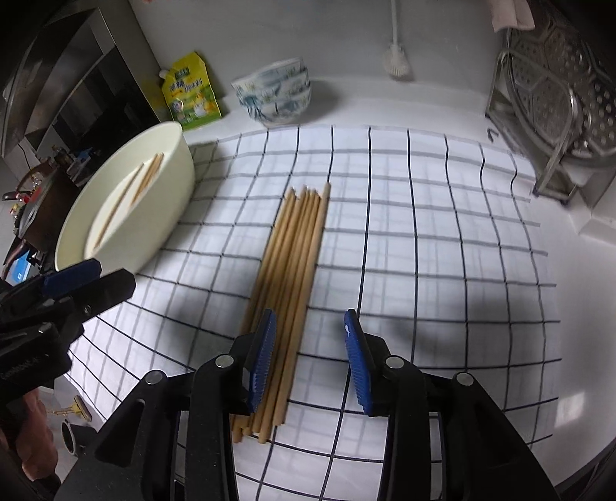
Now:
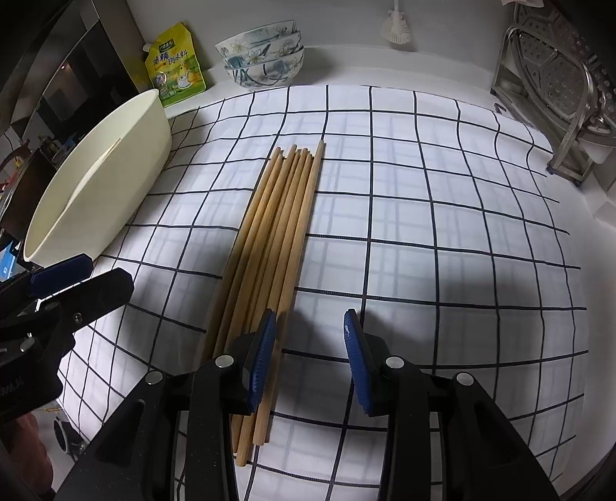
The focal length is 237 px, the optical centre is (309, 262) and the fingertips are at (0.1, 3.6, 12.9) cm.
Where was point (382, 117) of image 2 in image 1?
[379, 157]
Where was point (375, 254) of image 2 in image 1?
[368, 280]
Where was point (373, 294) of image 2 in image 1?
[365, 311]
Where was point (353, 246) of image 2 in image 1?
[352, 274]
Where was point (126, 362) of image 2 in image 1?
[165, 365]
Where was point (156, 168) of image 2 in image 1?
[184, 198]
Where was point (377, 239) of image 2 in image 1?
[370, 269]
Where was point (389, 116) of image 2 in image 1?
[385, 156]
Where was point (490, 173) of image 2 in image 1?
[473, 204]
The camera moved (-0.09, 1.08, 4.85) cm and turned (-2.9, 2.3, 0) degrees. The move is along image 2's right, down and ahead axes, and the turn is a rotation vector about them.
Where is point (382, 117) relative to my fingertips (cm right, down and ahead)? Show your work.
In image 1: (379, 157)
Lens distortion: too large to triangulate
Depth by eye ~ 20.4 cm
Right of the camera ~ 7.6 cm
Down from the camera ~ -15.1 cm
From the fingertips = (right, down, depth) - fingertips = (7.6, -15.1, 20.4) - (0.1, 3.6, 12.9) = (7.5, -18.7, 7.5) cm
If I closed now, would that point be between the fingertips? no
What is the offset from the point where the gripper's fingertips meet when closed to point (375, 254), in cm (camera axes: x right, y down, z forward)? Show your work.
In image 1: (368, 280)
Lens distortion: small
Corrected for the turn = (368, 280) rotated by (2.9, -2.3, 0) degrees = (358, 268)
Parallax in x = 358 - 375 = -17 px
Pixels from centre = 358 - 309 = 49 px
Depth = (focal length * move right - pixels from centre * move ahead) / parallax = (237 * (-0.09) - 49 * 4.85) / (-17) = (-21.33 - 237.65) / (-17) = -258.98 / (-17) = 15.2 cm
Right of the camera = (x - centre x) * depth / focal length = (375 - 309) * 15.2 / 237 = 4.2 cm
Down from the camera = (y - centre y) * depth / focal length = (254 - 262) * 15.2 / 237 = -0.5 cm
From the fingertips = (right, down, depth) - fingertips = (4.2, -0.5, 15.2) - (0.1, 3.6, 12.9) = (4.1, -4.1, 2.3) cm
If I closed now, would that point be between the fingertips? no
